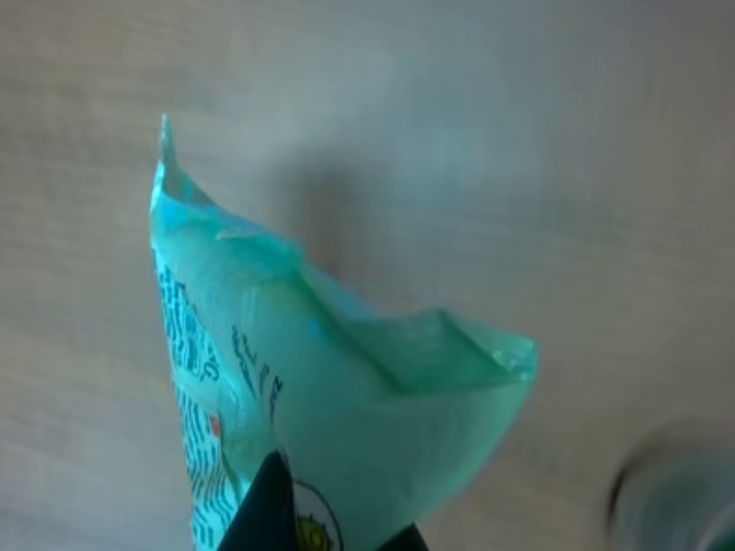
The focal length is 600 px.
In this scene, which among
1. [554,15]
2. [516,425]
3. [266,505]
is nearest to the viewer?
[266,505]

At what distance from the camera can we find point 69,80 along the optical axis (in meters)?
0.230

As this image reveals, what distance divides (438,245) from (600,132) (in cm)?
7.7

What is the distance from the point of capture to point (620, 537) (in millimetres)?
258

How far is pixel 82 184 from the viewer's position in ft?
0.773

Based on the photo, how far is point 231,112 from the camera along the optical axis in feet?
0.769

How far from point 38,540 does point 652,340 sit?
0.274 metres

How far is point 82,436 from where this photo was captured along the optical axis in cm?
24.9

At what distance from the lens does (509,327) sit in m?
0.250

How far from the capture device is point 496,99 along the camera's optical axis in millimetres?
238

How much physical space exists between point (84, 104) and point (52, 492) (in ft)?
0.538

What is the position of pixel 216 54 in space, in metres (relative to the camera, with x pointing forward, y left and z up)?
(0.232, 0.059, 0.087)

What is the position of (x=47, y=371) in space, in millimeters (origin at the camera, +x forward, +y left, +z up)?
(244, 134, -40)

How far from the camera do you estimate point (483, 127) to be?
23.9 centimetres

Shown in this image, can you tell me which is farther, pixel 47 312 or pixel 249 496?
pixel 47 312

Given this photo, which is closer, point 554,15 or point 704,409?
point 554,15

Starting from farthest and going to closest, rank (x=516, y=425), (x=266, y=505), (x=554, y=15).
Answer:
(x=516, y=425)
(x=554, y=15)
(x=266, y=505)

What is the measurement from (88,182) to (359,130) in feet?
0.364

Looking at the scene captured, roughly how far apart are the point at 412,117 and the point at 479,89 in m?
0.028

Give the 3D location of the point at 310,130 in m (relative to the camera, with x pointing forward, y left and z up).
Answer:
(0.237, 0.023, 0.057)

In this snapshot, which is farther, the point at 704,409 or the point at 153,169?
the point at 704,409

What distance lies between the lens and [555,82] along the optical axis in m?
0.238
